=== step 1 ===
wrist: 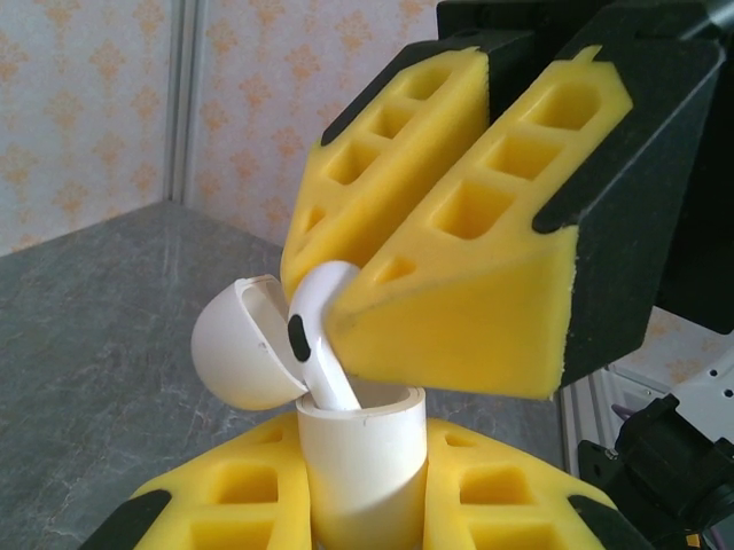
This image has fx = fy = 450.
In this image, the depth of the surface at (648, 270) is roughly 8 cm.
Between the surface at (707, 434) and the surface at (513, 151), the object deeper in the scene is the surface at (707, 434).
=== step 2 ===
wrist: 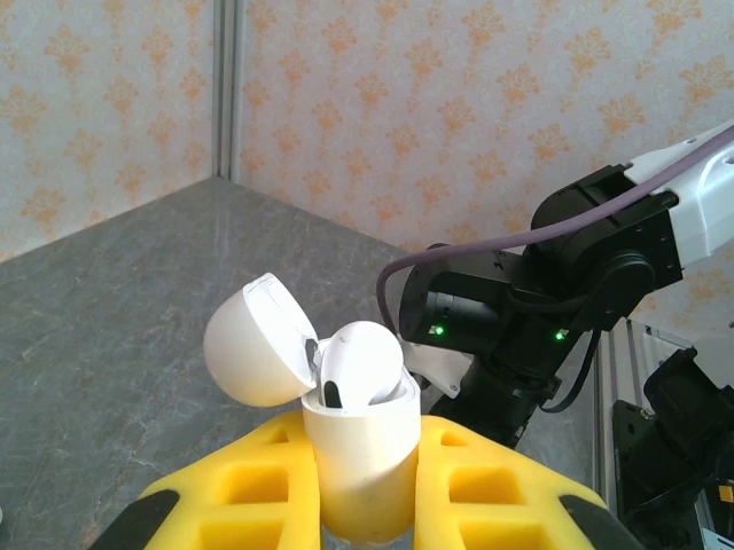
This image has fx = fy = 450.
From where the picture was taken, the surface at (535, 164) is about 66 cm away.
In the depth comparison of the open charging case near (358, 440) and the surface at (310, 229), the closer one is the open charging case near (358, 440).
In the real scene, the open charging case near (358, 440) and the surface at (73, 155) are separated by 69 cm, point to point.
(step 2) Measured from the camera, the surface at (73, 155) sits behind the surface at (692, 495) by 19 cm.
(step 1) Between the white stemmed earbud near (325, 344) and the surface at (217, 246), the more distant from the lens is the surface at (217, 246).
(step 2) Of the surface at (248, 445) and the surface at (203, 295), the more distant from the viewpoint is the surface at (203, 295).
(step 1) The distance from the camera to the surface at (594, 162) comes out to 6 cm.
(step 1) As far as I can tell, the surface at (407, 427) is 7 cm from the camera.
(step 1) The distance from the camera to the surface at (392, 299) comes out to 7 cm.
